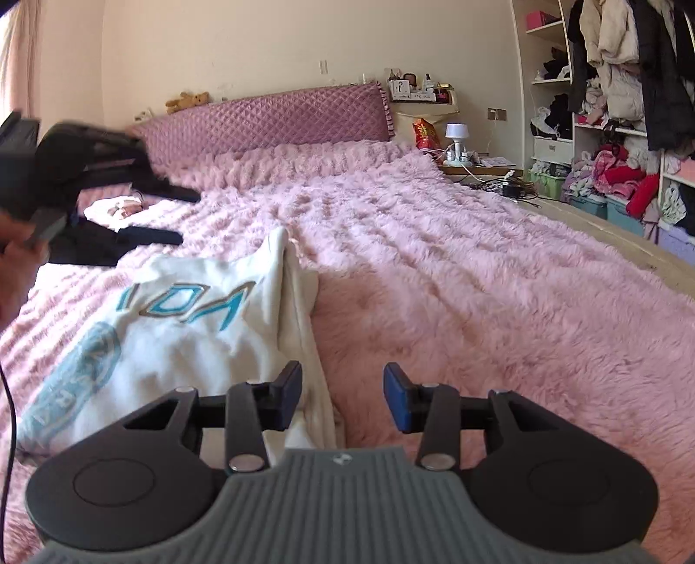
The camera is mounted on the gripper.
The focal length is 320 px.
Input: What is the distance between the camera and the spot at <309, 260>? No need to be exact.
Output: roughly 427 mm
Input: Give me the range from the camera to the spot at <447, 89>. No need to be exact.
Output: roughly 1769 mm
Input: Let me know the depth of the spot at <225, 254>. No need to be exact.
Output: roughly 489 mm
